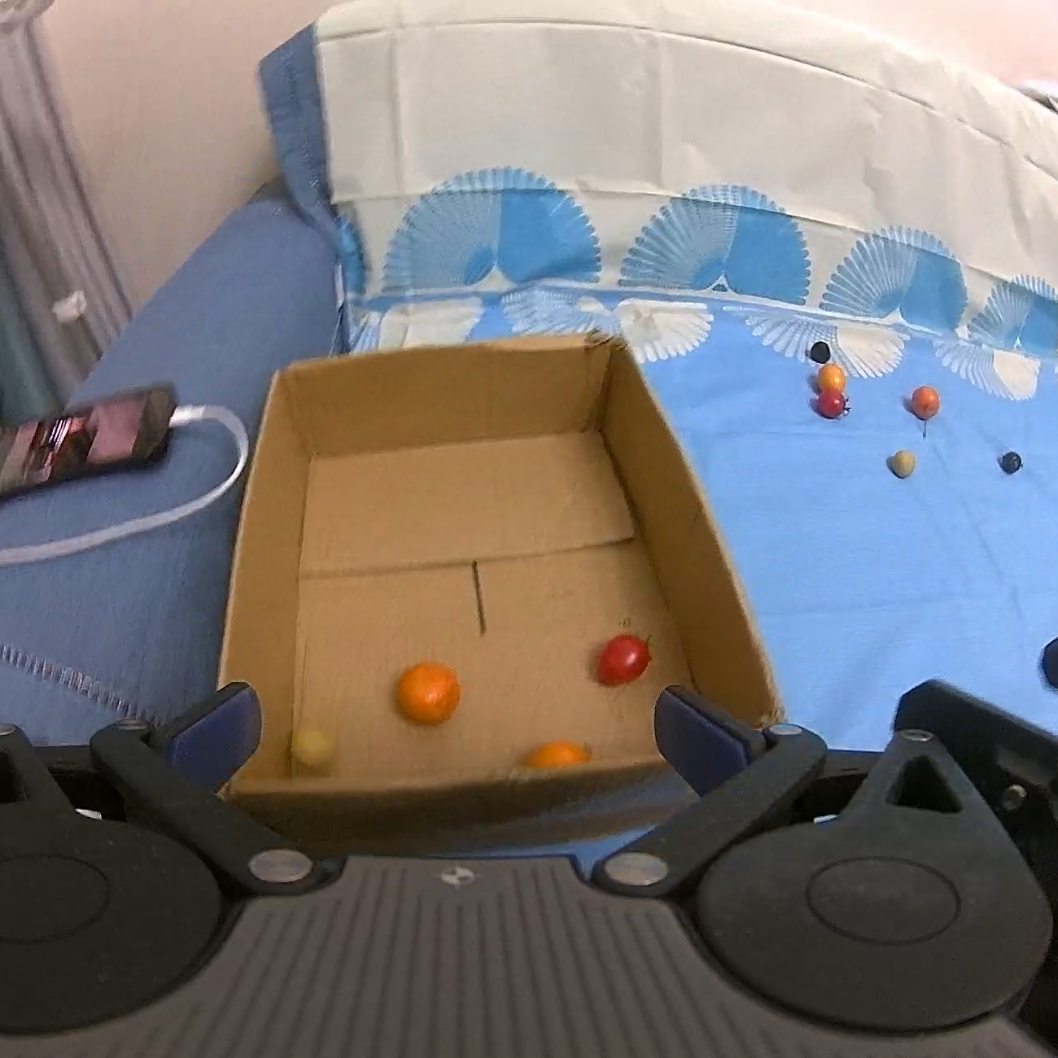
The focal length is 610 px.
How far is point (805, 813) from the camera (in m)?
0.079
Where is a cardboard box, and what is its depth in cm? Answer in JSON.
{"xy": [498, 509], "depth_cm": 48.5}
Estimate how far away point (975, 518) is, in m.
0.466
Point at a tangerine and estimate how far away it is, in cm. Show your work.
Location: (430, 684)
Opposite edges: (396, 692), (460, 692)
Span in pixels = 460 - 396 = 64 px
Real span: about 3.9 cm
Distance = focal length * real span / span in pixels = 610 * 3.9 / 64 = 37.2 cm
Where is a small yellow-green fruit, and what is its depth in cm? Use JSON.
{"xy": [312, 747], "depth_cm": 34.7}
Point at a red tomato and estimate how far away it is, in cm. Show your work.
Location: (624, 655)
Opposite edges: (623, 634), (623, 684)
Span in pixels = 684 - 634 = 50 px
Real span: about 3.2 cm
Distance = focal length * real span / span in pixels = 610 * 3.2 / 50 = 39.0 cm
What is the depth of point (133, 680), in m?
0.294
